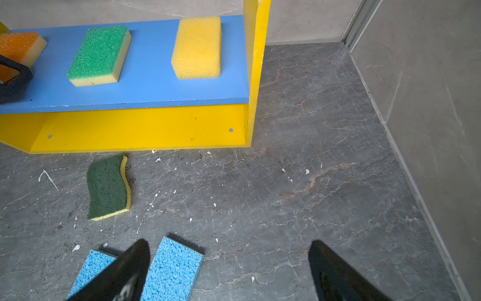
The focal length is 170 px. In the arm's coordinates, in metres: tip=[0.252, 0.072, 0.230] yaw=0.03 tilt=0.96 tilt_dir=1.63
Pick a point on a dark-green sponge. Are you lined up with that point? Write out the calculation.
Dark-green sponge: pixel (109, 189)
Where the gripper would land if lowered straight down: (237, 248)
Offset right in the picture ≈ -0.242 m
Offset up in the picture ≈ 0.090 m
Picture right, in the arm's axes = (cos(yaw), sin(yaw)) = (cos(0.03), sin(0.03)) = (1.000, 0.030)
Picture up, in the arm's axes = (-sin(yaw), cos(yaw)) = (-0.030, 1.000)
Move = offset right · picture right + offset up · picture up = -0.242 · (1.000, 0.030) + 0.090 · (-0.030, 1.000) = (-0.245, 0.083) m
Goal = tip + move = (0.252, 0.072) + (-0.245, 0.083) = (0.007, 0.155) m
Distance to move = √((-0.245)² + 0.083²) = 0.259 m
Lined up (within 0.02 m)? 0.259 ≥ 0.02, so no
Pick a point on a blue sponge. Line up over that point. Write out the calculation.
Blue sponge: pixel (176, 264)
Where the gripper would land if lowered straight down: (237, 248)
Offset right in the picture ≈ -0.100 m
Offset up in the picture ≈ -0.021 m
Picture right, in the arm's axes = (cos(yaw), sin(yaw)) = (cos(0.03), sin(0.03)) = (1.000, 0.030)
Picture up, in the arm's axes = (-sin(yaw), cos(yaw)) = (-0.030, 1.000)
Move = offset right · picture right + offset up · picture up = -0.100 · (1.000, 0.030) + (-0.021) · (-0.030, 1.000) = (-0.099, -0.024) m
Goal = tip + move = (0.252, 0.072) + (-0.099, -0.024) = (0.153, 0.048) m
Distance to move = √((-0.099)² + (-0.024)²) = 0.102 m
Lined up before moving (within 0.02 m)? 0.102 ≥ 0.02, so no
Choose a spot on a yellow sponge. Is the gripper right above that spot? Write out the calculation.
Yellow sponge: pixel (196, 57)
Where the gripper would land if lowered straight down: (237, 248)
Offset right in the picture ≈ -0.056 m
Offset up in the picture ≈ 0.229 m
Picture right, in the arm's axes = (cos(yaw), sin(yaw)) = (cos(0.03), sin(0.03)) = (1.000, 0.030)
Picture up, in the arm's axes = (-sin(yaw), cos(yaw)) = (-0.030, 1.000)
Move = offset right · picture right + offset up · picture up = -0.056 · (1.000, 0.030) + 0.229 · (-0.030, 1.000) = (-0.063, 0.227) m
Goal = tip + move = (0.252, 0.072) + (-0.063, 0.227) = (0.189, 0.299) m
Distance to move = √((-0.063)² + 0.227²) = 0.236 m
Lined up (within 0.02 m)? 0.236 ≥ 0.02, so no
